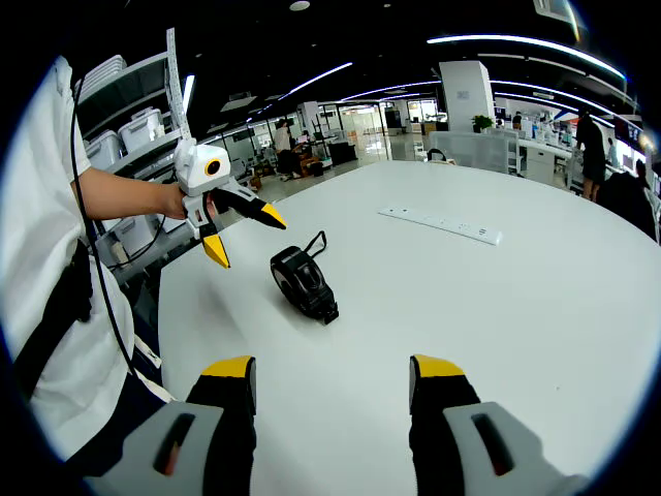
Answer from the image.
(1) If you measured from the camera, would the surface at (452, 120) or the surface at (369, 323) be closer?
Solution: The surface at (369, 323).
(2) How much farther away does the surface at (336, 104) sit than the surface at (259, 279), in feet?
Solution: 14.6 feet.
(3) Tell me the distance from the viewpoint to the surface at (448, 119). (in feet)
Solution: 11.9 feet.
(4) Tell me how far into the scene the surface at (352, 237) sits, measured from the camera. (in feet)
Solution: 1.5 feet.
